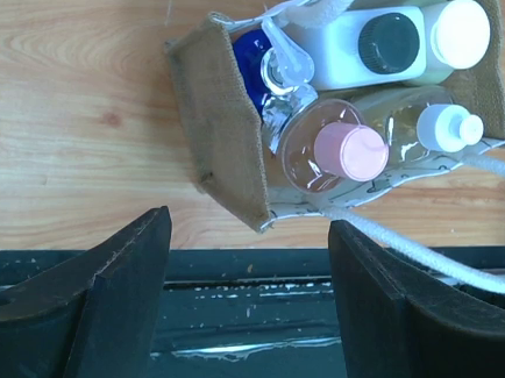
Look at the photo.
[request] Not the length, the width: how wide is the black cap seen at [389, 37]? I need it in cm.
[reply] Around 4 centimeters across.
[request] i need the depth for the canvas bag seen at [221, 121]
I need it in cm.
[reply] Depth: 32 centimeters.
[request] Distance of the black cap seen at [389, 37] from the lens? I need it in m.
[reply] That's 0.26 meters.
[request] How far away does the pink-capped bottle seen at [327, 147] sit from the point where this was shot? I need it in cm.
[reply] I'd estimate 25 centimeters.
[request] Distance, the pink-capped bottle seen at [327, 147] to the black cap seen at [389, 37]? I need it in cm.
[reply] About 8 centimeters.
